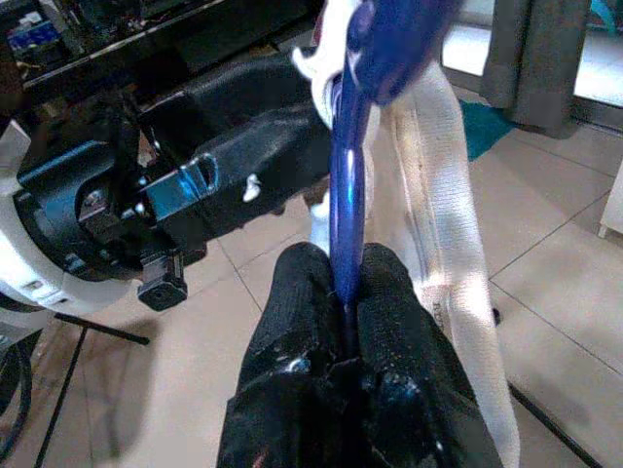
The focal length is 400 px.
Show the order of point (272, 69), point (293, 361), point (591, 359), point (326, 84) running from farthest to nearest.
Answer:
1. point (591, 359)
2. point (272, 69)
3. point (326, 84)
4. point (293, 361)

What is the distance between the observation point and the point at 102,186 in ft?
0.374

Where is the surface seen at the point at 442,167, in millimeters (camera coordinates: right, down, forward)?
(43, -21, 128)

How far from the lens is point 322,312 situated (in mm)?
69

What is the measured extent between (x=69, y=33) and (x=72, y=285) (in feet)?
4.435

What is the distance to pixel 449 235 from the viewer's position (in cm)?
13.4

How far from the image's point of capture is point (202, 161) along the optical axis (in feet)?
0.359

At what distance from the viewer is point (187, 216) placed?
11.8 cm

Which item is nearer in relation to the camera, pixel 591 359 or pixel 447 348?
pixel 447 348

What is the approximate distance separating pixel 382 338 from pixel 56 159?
0.104m

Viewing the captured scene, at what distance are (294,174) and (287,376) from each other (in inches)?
2.44

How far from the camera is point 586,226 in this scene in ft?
3.209

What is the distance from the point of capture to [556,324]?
2.849 feet

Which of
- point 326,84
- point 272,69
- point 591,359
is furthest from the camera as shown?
point 591,359

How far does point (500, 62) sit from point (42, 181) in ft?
4.269

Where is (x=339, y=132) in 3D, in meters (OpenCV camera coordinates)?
(0.005, -0.018, 0.071)

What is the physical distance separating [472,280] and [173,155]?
112 millimetres

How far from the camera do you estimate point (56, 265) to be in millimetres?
124

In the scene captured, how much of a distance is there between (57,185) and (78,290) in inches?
1.51

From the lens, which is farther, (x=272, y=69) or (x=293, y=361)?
(x=272, y=69)

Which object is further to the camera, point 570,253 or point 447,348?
point 570,253

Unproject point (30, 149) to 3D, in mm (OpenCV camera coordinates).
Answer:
(-86, -25, 118)

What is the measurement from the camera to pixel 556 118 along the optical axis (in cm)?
111.0
